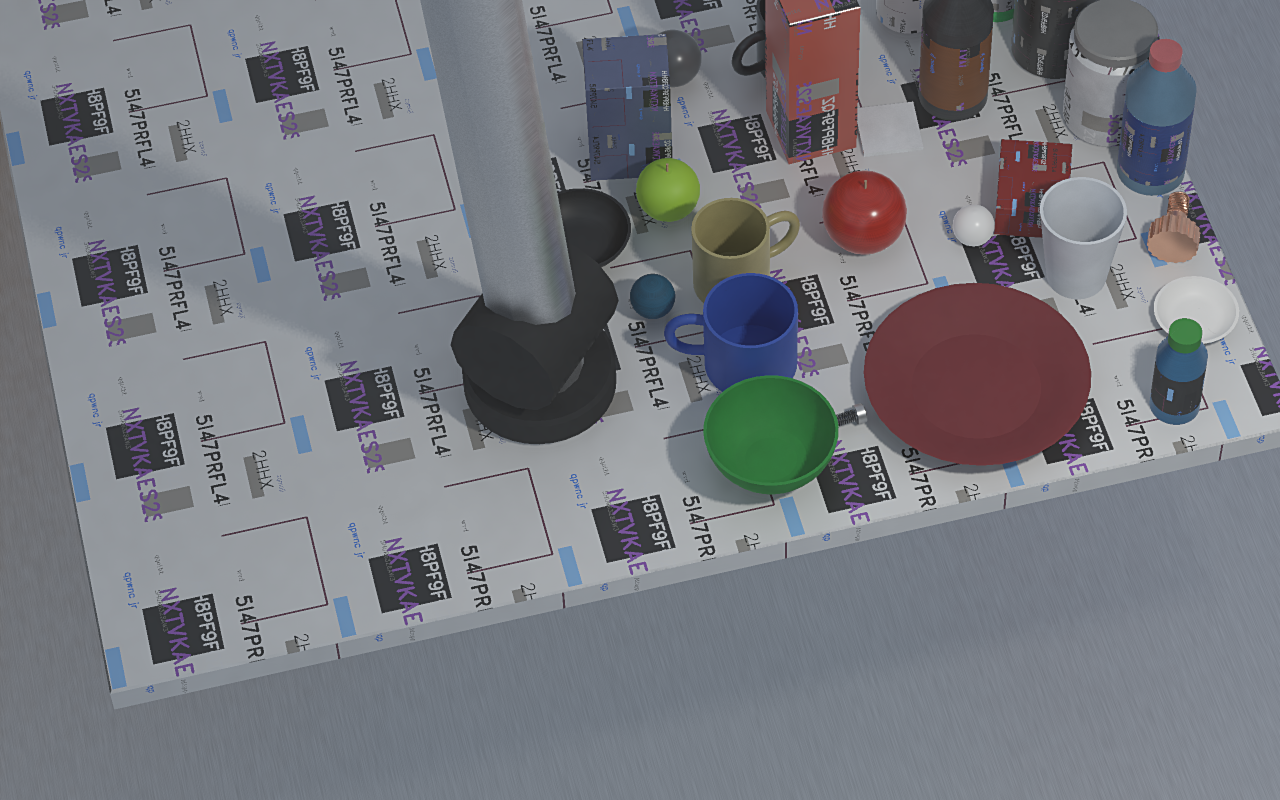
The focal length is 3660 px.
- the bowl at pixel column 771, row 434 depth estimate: 3.36m
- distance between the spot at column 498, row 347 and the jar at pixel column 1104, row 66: 0.65m
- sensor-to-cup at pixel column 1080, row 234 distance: 3.46m
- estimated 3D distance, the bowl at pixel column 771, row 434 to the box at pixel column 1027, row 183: 0.36m
